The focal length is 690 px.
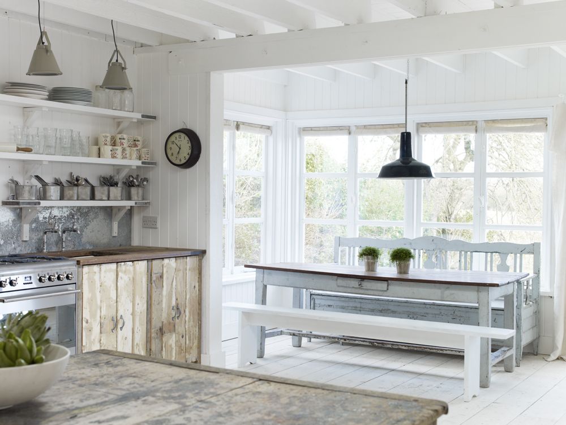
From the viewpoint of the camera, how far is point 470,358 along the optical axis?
479 cm

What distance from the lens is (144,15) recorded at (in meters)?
4.95

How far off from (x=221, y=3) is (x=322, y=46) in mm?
859

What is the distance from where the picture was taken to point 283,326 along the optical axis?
226 inches

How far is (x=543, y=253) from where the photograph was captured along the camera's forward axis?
6.43 metres

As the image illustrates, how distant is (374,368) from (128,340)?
2.12 meters

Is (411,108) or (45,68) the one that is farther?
(411,108)

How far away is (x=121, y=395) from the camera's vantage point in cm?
172

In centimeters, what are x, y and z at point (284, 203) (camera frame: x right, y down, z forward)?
(2, -10, 773)

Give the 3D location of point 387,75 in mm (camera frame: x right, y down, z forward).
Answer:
(1086, -1420, 7129)

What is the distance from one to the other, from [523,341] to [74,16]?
14.7 feet

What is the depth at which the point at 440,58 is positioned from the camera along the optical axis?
20.1 ft

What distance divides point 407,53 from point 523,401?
2.53 meters

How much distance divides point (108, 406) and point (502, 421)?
11.0 ft

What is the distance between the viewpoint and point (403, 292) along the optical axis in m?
5.38

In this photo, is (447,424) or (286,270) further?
(286,270)

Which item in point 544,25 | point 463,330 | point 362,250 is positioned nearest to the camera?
point 544,25

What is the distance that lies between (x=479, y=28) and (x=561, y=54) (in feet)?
7.44

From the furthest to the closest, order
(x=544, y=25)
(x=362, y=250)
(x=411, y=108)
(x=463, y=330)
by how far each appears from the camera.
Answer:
1. (x=411, y=108)
2. (x=362, y=250)
3. (x=463, y=330)
4. (x=544, y=25)

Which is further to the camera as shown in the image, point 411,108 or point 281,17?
point 411,108

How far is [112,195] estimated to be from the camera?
17.6 feet

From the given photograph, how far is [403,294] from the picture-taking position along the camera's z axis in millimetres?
5379

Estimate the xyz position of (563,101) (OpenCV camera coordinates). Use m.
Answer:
(2.52, -0.99, 6.18)
